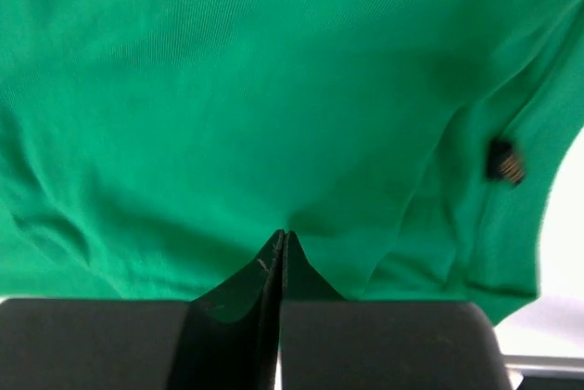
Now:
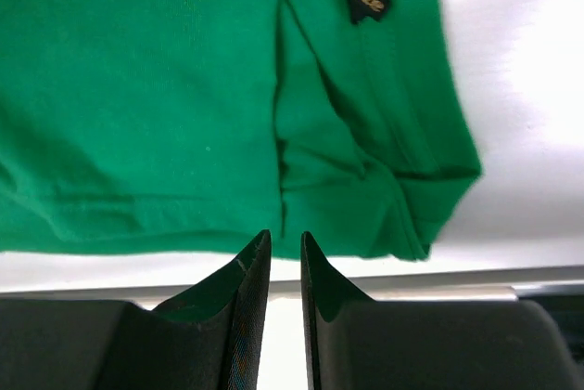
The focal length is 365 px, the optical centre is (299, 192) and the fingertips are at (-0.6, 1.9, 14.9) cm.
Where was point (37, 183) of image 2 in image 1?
[111, 256]
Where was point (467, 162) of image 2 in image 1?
[528, 284]
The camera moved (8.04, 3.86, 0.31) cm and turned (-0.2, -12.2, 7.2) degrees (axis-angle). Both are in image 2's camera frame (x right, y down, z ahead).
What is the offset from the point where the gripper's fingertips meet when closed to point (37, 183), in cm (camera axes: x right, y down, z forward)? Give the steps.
Same point in image 1: (111, 256)
Lens distortion: small
With the camera's turn undone = (111, 256) rotated by (0.2, 12.2, -7.2) degrees = (209, 266)
Parallax in x = 209 - 37 = 172 px
Pixels from centre = 209 - 299 = -90 px
Depth = (focal length * move right - pixels from centre * move ahead) / parallax = (365 * 8.04 - (-90) * 0.31) / 172 = (2934.6 - (-27.9)) / 172 = 2962.5 / 172 = 17.2 cm
Right of the camera ~ -12.5 cm
Down from the camera ~ -0.4 cm
From the fingertips = (right, down, depth) - fingertips = (-12.5, -0.4, 17.2) - (-0.6, 1.9, 14.9) = (-11.9, -2.3, 2.3) cm
Is that point where the fingertips would close? no
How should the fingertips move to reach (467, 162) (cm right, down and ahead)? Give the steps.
Same point in image 1: (528, 284)
Lens distortion: small
With the camera's turn undone = (528, 284) rotated by (0.2, 12.2, -7.2) degrees = (667, 259)
Parallax in x = 667 - 467 = 200 px
Pixels from centre = 667 - 299 = 368 px
Depth = (focal length * move right - pixels from centre * move ahead) / parallax = (365 * 8.04 - 368 * 0.31) / 200 = (2934.6 - 114.08) / 200 = 2820.52 / 200 = 14.1 cm
Right of the camera = (x - centre x) * depth / focal length = (467 - 299) * 14.1 / 365 = 6.5 cm
Down from the camera = (y - centre y) * depth / focal length = (162 - 192) * 14.1 / 365 = -1.2 cm
From the fingertips = (right, down, depth) - fingertips = (6.5, -1.2, 14.1) - (-0.6, 1.9, 14.9) = (7.1, -3.1, -0.8) cm
Is that point where the fingertips would close? no
